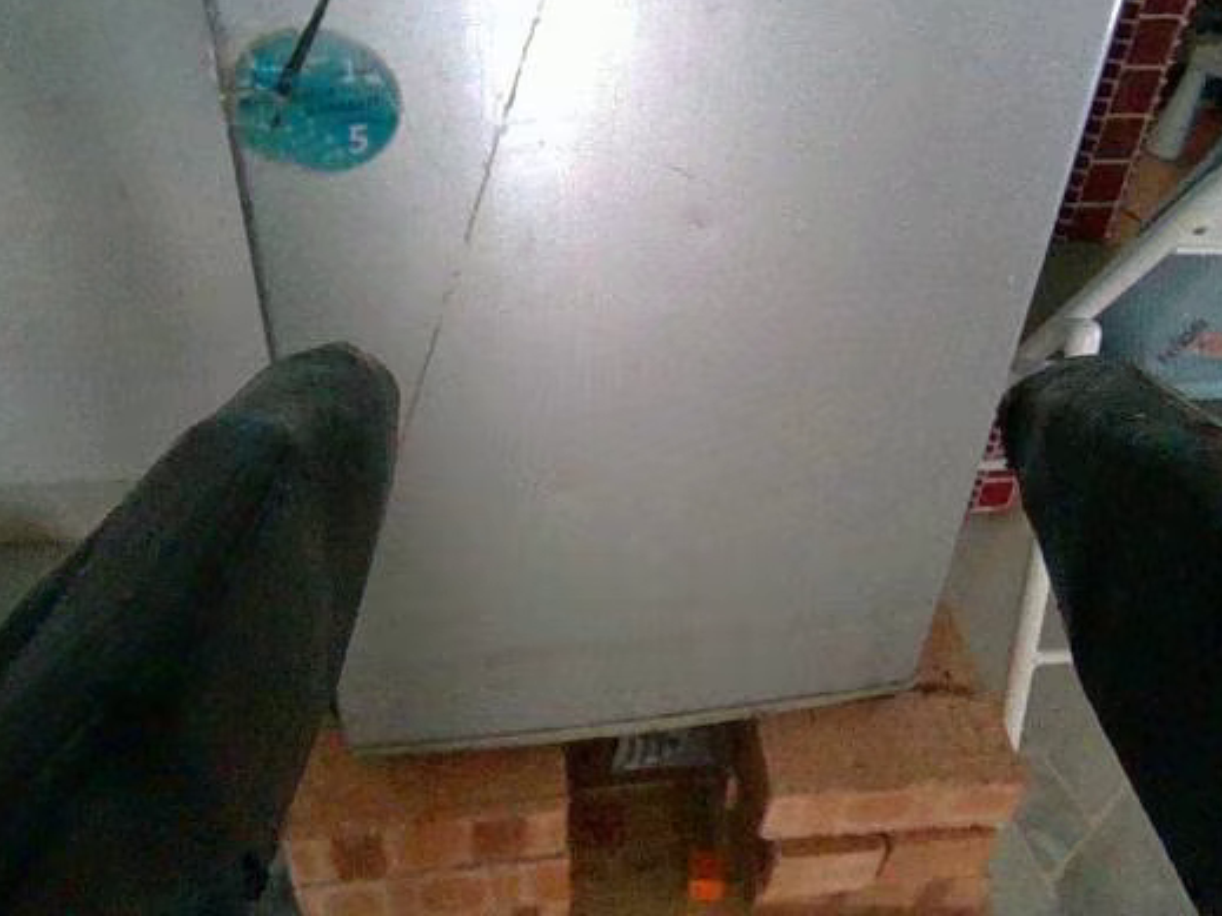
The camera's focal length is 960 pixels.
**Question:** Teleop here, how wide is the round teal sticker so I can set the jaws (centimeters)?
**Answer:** 7.7

